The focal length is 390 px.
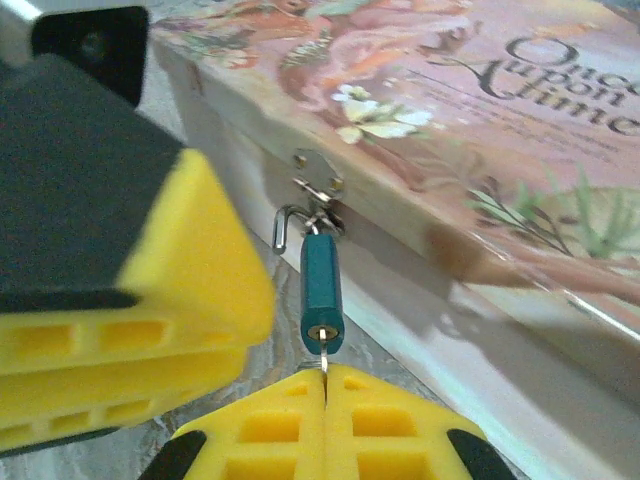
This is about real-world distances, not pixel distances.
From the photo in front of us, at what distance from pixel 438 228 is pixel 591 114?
7.2 cm

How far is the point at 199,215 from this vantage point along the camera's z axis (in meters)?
0.068

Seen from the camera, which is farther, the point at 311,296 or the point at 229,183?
the point at 229,183

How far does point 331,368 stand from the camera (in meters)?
0.090

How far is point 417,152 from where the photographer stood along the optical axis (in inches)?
4.43

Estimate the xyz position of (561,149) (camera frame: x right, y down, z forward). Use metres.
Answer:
(0.069, -0.026, 0.111)

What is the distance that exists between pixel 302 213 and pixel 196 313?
0.282 ft

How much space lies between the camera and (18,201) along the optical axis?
0.168 feet

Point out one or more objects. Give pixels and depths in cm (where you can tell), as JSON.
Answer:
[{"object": "key", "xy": [325, 361]}, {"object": "padlock", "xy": [322, 285], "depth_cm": 10.2}, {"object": "hasp", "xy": [318, 179], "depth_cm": 12.6}, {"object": "box", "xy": [500, 120], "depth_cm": 12.1}]

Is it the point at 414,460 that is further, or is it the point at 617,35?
the point at 617,35

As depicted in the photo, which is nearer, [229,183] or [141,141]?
[141,141]

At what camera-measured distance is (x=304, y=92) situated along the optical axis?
13.5 cm

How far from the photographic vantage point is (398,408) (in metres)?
0.072

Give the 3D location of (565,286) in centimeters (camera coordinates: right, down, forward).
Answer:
(5.0, 0.9, 8.0)

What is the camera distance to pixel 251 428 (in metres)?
0.072

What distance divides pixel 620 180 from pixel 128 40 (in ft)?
0.492

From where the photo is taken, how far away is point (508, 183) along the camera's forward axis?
0.104 meters

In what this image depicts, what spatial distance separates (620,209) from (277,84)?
10.9 centimetres
